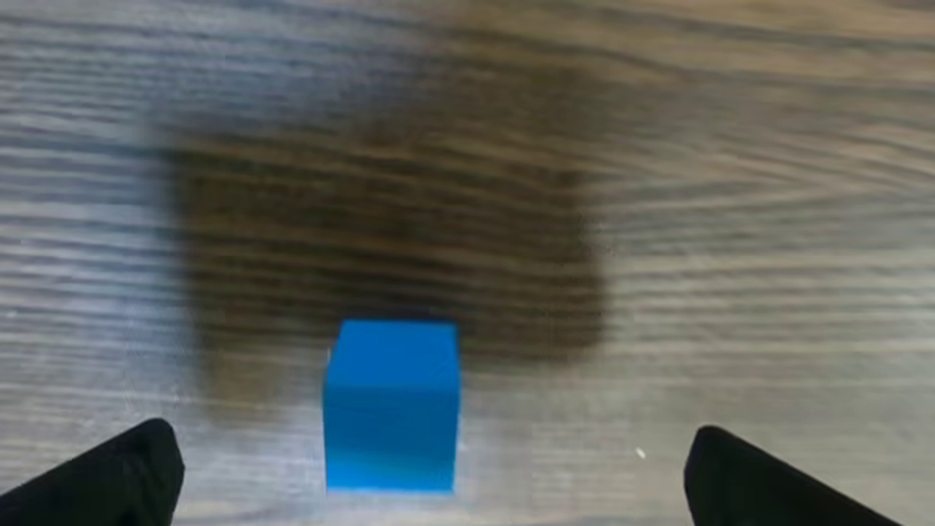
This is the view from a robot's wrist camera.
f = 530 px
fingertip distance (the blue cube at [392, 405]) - 0.012m
